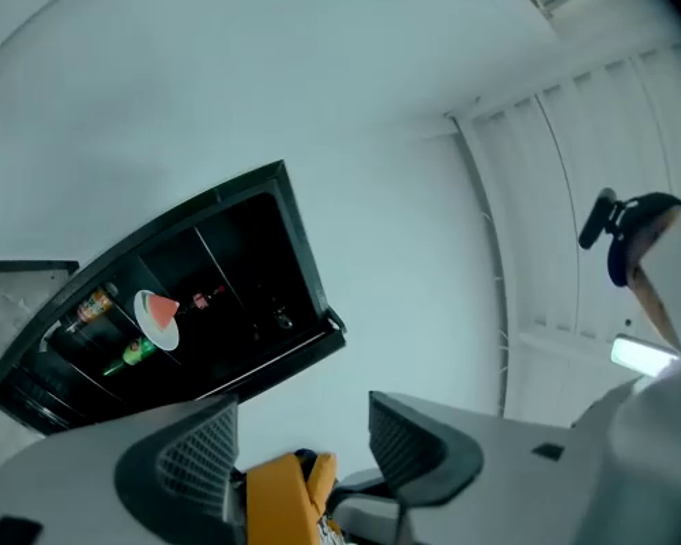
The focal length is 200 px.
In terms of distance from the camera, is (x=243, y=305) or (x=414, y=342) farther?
(x=414, y=342)

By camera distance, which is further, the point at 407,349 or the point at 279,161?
the point at 407,349

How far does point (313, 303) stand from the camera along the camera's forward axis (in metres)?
0.42

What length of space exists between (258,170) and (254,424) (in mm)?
1284

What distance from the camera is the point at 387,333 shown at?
1.20 m

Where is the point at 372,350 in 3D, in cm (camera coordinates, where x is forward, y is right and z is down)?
(116.9, 19.9, 45.9)

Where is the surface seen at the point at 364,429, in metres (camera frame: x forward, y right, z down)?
(1.216, 0.205, 1.096)

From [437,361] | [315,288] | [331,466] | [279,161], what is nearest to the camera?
[279,161]

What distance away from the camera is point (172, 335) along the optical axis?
1.176 ft

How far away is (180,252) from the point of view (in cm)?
45.6

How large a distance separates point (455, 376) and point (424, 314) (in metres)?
0.79

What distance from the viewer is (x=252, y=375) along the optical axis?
0.38 meters

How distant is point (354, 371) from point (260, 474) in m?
0.98

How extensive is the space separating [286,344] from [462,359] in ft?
5.64

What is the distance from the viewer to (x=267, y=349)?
41.7 centimetres

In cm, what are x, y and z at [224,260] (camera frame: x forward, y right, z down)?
(52.8, -32.9, -3.9)

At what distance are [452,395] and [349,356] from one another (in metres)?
1.23

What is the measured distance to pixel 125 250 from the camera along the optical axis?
0.625 ft

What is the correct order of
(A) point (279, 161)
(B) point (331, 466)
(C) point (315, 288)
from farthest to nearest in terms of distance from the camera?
(B) point (331, 466) > (C) point (315, 288) > (A) point (279, 161)

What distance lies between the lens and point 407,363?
129.2cm

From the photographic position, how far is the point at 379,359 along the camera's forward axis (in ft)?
3.91

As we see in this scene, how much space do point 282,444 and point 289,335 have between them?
1127 millimetres
